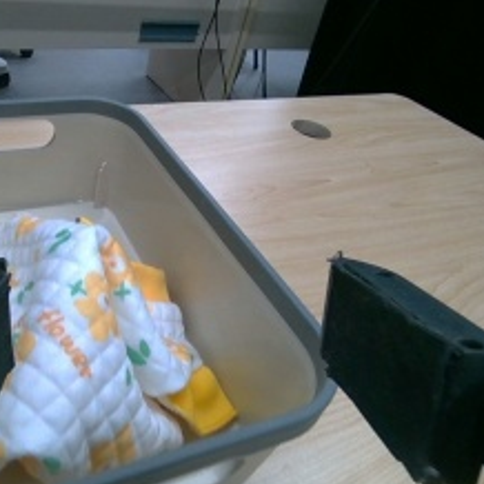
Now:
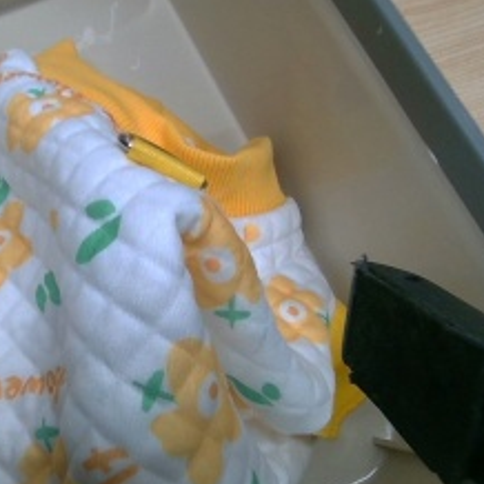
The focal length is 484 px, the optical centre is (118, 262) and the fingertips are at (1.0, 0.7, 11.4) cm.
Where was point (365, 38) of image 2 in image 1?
[202, 210]
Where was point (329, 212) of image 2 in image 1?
[199, 319]
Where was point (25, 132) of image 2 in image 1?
[27, 226]
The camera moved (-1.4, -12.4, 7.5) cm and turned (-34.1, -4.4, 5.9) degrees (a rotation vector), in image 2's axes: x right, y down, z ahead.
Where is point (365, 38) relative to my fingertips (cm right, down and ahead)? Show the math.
Match in image 1: (202, 210)
Lens distortion: small
Corrected for the turn = (202, 210) rotated by (34.1, 4.4, -5.9) degrees = (249, -168)
Shift in y = -168 - 38 = -206 px
Pixels from centre = -168 - 262 = -430 px
Depth = (focal length * move down - pixels from centre * move ahead) / shift = (484 * (-12.4) - (-430) * 7.5) / (-206) = (-6001.6 - (-3225)) / (-206) = -2776.6 / (-206) = 13.5 cm
Right of the camera = (x - centre x) * depth / focal length = (365 - 118) * 13.5 / 484 = 6.9 cm
Down from the camera = (y - centre y) * depth / focal length = (38 - 262) * 13.5 / 484 = -6.2 cm
From the fingertips = (right, down, depth) - fingertips = (6.9, -6.2, 13.5) - (1.0, 0.7, 11.4) = (5.9, -6.9, 2.1) cm
Between the fingers? no
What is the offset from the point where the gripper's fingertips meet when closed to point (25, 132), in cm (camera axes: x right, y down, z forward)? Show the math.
Match in image 1: (27, 226)
Lens distortion: small
Corrected for the turn = (27, 226) rotated by (34.1, 4.4, -5.9) degrees = (26, -106)
Shift in y = -106 - 132 = -238 px
Pixels from centre = -106 - 262 = -368 px
Depth = (focal length * move down - pixels from centre * move ahead) / shift = (484 * (-12.4) - (-368) * 7.5) / (-238) = (-6001.6 - (-2760)) / (-238) = -3241.6 / (-238) = 13.6 cm
Right of the camera = (x - centre x) * depth / focal length = (25 - 118) * 13.6 / 484 = -2.6 cm
Down from the camera = (y - centre y) * depth / focal length = (132 - 262) * 13.6 / 484 = -3.7 cm
From the fingertips = (right, down, depth) - fingertips = (-2.6, -3.7, 13.6) - (1.0, 0.7, 11.4) = (-3.6, -4.4, 2.2) cm
Between the fingers? no
